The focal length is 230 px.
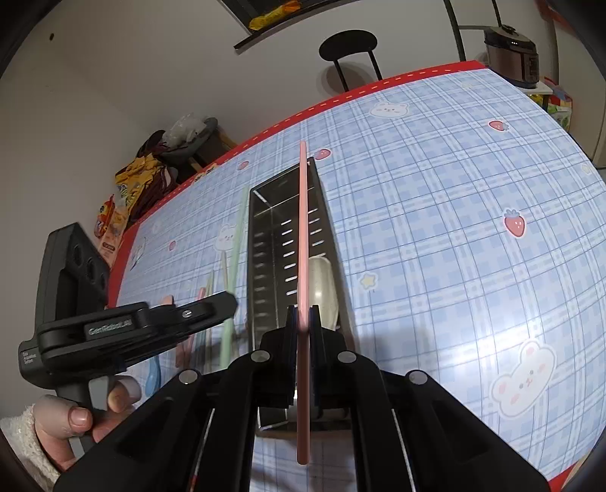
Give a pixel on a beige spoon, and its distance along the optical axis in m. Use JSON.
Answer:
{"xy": [322, 280], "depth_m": 0.207}

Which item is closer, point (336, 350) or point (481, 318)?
point (336, 350)

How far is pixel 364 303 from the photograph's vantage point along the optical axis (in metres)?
0.204

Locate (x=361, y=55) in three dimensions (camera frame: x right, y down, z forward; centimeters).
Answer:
(28.6, -94.5, 79.5)

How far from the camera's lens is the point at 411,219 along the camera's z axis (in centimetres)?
21.5

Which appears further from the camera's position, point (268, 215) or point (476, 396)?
point (268, 215)

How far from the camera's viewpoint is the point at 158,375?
29.2 cm

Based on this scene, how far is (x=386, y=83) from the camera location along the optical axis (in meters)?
0.348

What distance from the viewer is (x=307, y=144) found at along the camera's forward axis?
362mm

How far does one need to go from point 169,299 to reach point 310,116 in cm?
43.3

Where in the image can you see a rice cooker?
(511, 53)

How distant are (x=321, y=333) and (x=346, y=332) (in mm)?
71

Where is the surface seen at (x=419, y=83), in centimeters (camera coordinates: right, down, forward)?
(21.6, -30.9, 30.2)

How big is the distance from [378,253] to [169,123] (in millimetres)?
1396

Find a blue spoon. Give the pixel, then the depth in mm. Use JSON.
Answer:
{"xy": [153, 374], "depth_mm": 292}

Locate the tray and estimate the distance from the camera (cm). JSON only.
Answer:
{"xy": [265, 265], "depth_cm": 26.2}

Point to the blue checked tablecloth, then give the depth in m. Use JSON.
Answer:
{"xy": [454, 227], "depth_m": 0.187}

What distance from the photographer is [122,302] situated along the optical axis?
0.500 m

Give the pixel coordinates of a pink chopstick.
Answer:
(303, 227)

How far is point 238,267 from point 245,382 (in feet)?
0.829

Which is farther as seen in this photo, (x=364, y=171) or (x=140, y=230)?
(x=140, y=230)

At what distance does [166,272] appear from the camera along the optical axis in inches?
16.36

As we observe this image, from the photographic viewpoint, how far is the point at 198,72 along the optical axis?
82.4cm
